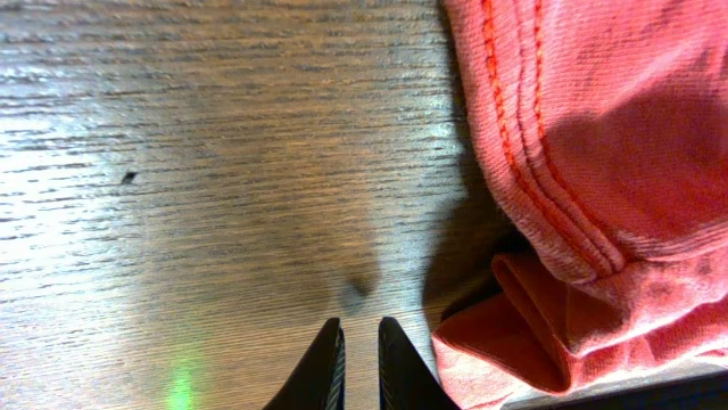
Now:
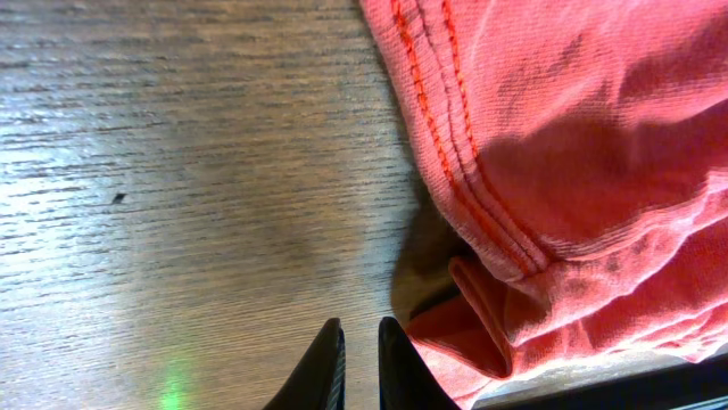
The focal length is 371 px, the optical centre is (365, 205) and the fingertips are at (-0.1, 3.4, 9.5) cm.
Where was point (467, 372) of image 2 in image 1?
[498, 378]
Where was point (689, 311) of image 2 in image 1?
out of view
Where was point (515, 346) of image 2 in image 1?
[577, 357]
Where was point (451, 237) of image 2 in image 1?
[499, 231]
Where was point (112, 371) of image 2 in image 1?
[119, 369]
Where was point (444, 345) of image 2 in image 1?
[485, 351]
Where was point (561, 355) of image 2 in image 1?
[622, 367]
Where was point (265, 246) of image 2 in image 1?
[291, 237]
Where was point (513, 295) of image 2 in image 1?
[577, 299]
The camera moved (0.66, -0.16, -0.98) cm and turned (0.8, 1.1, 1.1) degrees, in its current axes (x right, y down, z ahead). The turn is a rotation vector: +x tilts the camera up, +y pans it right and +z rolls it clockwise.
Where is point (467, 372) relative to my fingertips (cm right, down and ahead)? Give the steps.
Same point in image 1: (498, 378)
Lens distortion: small
With the camera's turn undone = (498, 378) rotated by (-0.8, -1.1, -1.1) degrees = (494, 381)
Shift in x = 494 − 467 = 27 px
Pixels from centre = 494 − 365 = 129 px
Depth = (focal length × move right − pixels from centre × move ahead) ÷ shift = (371 × 0.66 − 129 × (-0.98)) ÷ 27 = (244.86 − (-126.42)) ÷ 27 = 371.28 ÷ 27 = 13.8 cm
Right of the camera = (x − centre x) × depth ÷ focal length = (467 − 365) × 13.8 ÷ 371 = 3.8 cm
Down from the camera = (y − centre y) × depth ÷ focal length = (372 − 205) × 13.8 ÷ 371 = 6.2 cm
From the fingertips = (right, down, depth) − fingertips = (3.8, 6.2, 13.8) − (-0.1, 3.4, 9.5) = (3.9, 2.8, 4.3) cm
If I closed now, would that point be between the fingertips? no
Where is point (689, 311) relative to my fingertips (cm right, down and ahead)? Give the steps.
Same point in image 1: out of view, so can't triangulate
Estimated depth ≈ 10.0 cm
Right of the camera ≈ 8.9 cm
Down from the camera ≈ 2.9 cm
From the fingertips = (right, down, depth) − fingertips = (8.9, 2.9, 10.0) − (-0.1, 3.4, 9.5) = (9.0, -0.5, 0.5) cm
If I closed now, would that point be between the fingertips? no
